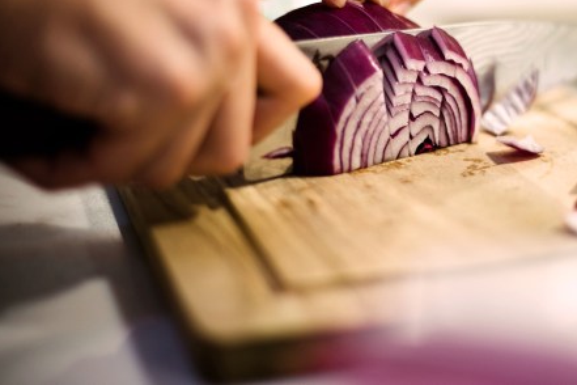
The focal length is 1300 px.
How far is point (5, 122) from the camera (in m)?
0.40
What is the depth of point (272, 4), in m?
0.65
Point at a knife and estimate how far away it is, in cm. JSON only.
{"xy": [488, 60], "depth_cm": 56.1}
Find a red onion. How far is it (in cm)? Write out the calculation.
Pixel: (382, 91)
Opposite edges: (301, 111), (476, 91)
Size in pixels = √((476 - 301)² + (111 - 91)²) = 176 px
Real size ≈ 6.9 cm
Depth = focal length × real size / size in pixels = 1300 × 6.9 / 176 = 51.0 cm
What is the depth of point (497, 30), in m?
0.56
